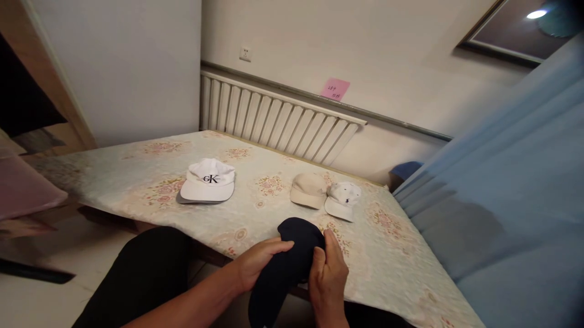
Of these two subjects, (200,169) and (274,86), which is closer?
(200,169)

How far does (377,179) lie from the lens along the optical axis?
1213 mm

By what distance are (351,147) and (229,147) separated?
88.2 cm

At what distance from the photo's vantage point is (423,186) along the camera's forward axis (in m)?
0.845

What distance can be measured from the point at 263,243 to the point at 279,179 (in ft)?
1.774

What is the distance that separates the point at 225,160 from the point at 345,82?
983 millimetres

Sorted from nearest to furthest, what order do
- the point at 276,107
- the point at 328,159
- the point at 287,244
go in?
the point at 287,244 → the point at 276,107 → the point at 328,159

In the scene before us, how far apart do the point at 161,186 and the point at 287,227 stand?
50.8 centimetres

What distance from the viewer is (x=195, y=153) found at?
2.616 feet

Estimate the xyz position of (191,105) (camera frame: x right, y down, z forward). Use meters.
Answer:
(-0.665, -0.520, 0.976)

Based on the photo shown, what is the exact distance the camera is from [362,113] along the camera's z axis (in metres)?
0.937

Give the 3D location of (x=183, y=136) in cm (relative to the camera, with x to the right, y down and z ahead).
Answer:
(-68.6, -23.4, 93.5)

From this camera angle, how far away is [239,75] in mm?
975

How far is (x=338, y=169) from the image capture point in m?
1.242

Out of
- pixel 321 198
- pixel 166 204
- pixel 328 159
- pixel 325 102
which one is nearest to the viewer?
pixel 166 204

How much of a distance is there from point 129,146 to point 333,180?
1106mm

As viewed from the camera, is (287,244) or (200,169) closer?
(287,244)

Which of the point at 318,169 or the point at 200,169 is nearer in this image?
the point at 200,169

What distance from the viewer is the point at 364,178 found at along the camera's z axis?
1.223m

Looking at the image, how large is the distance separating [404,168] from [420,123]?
0.409 m

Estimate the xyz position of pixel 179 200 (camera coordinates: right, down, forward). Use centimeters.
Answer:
(-37.5, 16.2, 49.3)

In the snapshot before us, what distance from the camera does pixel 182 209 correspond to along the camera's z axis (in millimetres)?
469

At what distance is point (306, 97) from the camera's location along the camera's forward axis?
95.5cm
